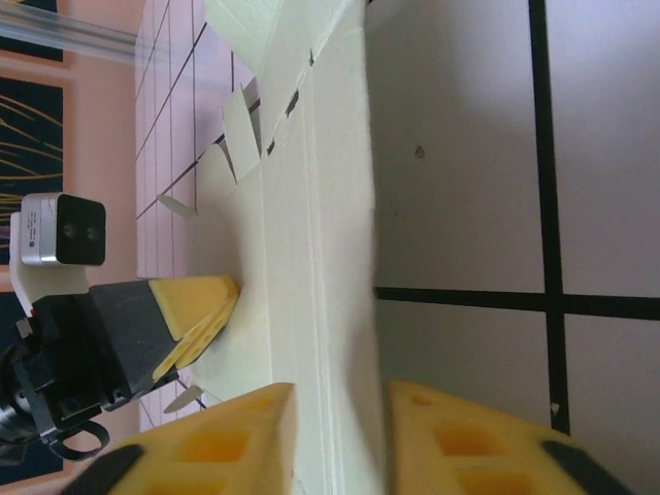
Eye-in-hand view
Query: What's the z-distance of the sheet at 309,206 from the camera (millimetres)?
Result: Around 169 mm.
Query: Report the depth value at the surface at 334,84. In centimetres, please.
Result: About 14.8 cm from the camera.
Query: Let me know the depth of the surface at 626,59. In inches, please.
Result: Around 2.9 in.
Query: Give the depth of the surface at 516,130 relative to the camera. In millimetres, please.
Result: I'd say 92 mm.
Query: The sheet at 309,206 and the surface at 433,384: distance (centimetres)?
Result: Around 8.7 cm, point to point.
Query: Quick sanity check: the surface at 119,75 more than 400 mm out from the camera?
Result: yes
